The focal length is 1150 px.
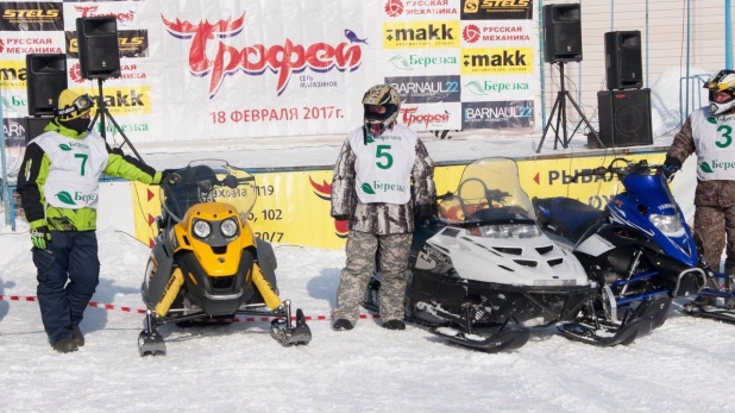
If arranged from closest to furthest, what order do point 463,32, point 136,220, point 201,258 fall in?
point 201,258 → point 136,220 → point 463,32

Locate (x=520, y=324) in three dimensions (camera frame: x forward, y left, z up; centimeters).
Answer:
(732, -98, -75)

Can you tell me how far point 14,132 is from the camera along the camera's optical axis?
1502 centimetres

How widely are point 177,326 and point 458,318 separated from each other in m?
2.05

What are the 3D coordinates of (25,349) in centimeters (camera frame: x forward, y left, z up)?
(744, 222, -93)

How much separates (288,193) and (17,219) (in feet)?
9.10

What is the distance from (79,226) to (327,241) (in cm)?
442

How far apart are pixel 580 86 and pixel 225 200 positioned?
44.4 ft

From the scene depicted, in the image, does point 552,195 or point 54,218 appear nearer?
point 54,218

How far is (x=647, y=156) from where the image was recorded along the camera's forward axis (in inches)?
490

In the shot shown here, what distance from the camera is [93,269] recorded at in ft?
24.5

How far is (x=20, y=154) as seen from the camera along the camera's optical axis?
1505 centimetres

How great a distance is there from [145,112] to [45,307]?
8.25 metres

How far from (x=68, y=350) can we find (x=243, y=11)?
8.82 m

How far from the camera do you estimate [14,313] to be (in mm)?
8781

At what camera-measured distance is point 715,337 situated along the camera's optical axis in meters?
7.61

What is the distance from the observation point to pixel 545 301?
725 cm

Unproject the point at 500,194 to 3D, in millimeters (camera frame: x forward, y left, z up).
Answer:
(7945, -919, 82)

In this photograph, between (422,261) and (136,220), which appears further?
(136,220)

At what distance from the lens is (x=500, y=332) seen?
7.18 m

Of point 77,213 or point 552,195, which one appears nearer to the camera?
point 77,213

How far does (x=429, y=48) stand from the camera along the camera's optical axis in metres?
15.8

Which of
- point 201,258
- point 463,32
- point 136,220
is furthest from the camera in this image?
point 463,32
